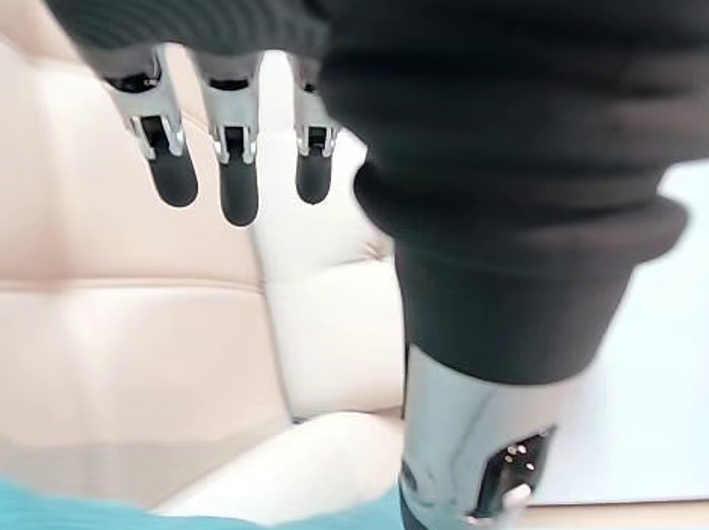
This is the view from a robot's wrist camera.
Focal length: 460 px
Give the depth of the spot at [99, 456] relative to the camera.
30.4cm
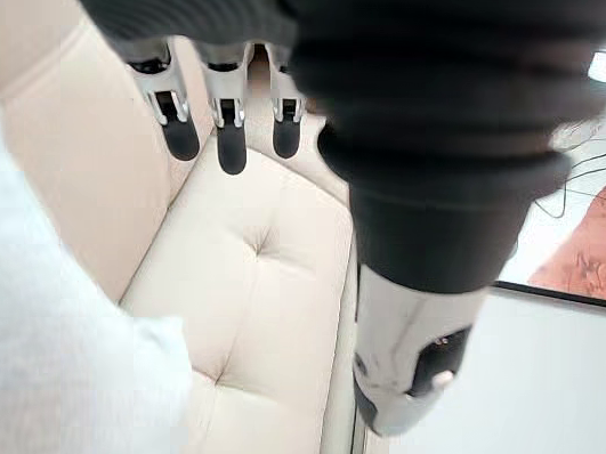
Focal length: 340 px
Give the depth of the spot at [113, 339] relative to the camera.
13.2cm
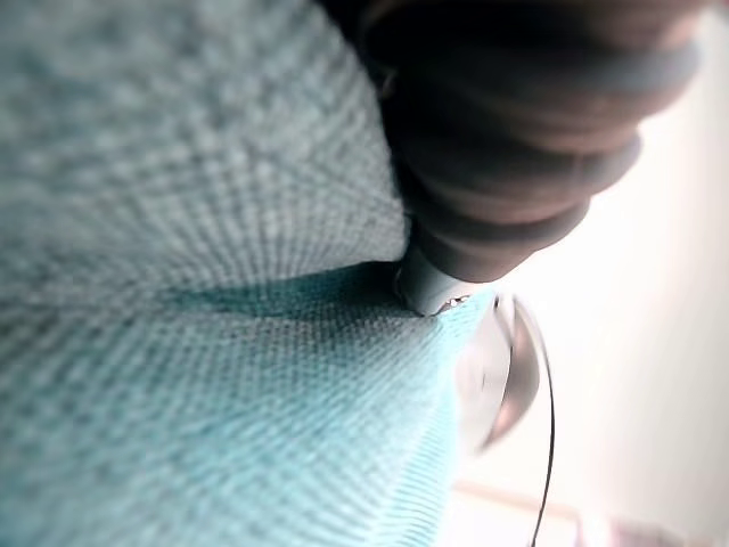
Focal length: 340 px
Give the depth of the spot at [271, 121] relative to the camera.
4.9cm
